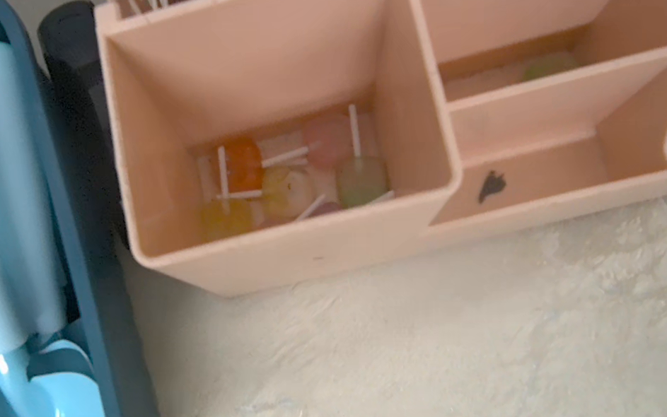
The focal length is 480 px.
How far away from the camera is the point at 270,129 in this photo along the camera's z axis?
0.676 feet

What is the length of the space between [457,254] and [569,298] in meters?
0.05

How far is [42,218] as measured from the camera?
0.17m

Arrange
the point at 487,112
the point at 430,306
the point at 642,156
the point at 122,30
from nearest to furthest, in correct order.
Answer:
the point at 122,30 < the point at 487,112 < the point at 642,156 < the point at 430,306

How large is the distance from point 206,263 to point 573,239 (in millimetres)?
160

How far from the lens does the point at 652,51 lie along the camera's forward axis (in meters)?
0.16

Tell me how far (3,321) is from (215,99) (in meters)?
0.11

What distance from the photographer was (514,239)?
0.705 feet

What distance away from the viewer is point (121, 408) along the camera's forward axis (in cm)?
13.5

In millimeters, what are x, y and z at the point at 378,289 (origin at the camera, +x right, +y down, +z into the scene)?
(18, 34, 209)

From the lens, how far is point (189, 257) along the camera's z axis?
0.385ft

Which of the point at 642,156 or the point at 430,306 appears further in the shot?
the point at 430,306

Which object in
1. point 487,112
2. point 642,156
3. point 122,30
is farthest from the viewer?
point 642,156

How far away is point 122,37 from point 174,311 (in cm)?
11.3

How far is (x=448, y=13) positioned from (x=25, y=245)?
168mm

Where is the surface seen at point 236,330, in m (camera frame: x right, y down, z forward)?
(-0.044, 0.051, 0.204)

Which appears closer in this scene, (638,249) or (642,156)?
(642,156)

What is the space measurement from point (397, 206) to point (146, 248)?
0.217 ft

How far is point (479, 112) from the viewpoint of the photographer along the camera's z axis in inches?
6.41

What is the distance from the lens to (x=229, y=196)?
0.20 m

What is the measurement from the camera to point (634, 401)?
19.8 cm

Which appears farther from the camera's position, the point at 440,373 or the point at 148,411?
the point at 440,373

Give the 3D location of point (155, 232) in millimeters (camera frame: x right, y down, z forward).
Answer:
(-52, 7, 133)
